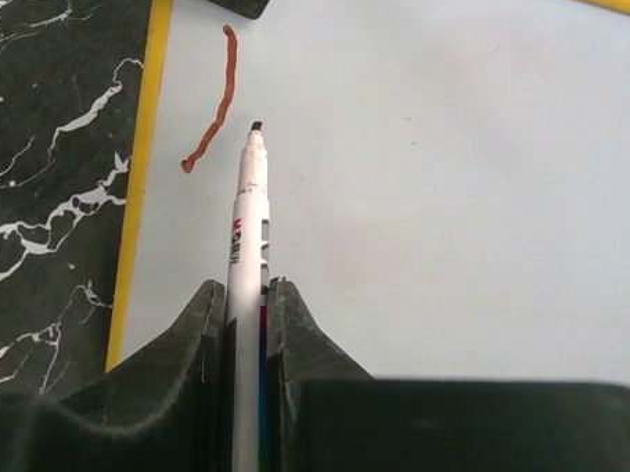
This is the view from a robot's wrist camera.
Question: What's the distance from my viewpoint to the point at (382, 140) in cm? Return JSON.
Answer: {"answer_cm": 21.4}

Question: Give me the depth of the point at (467, 92). In cm, please. Return JSON.
Answer: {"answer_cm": 20.3}

Question: Along the viewing direction, how far away is the point at (288, 306) in cm? Return JSON.
Answer: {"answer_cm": 12.3}

Question: What's the range from the camera to the point at (140, 111) in cm? Return JSON.
Answer: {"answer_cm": 19.8}

Question: What distance is the point at (61, 248) from the camera at in cm? Return JSON.
Answer: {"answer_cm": 35.0}

Question: What's the range from the camera to the point at (164, 169) in cm? Return JSON.
Answer: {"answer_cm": 21.5}

Question: How far does the point at (97, 230) lie from the point of view of this shot in cm? Return JSON.
Answer: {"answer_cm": 35.8}

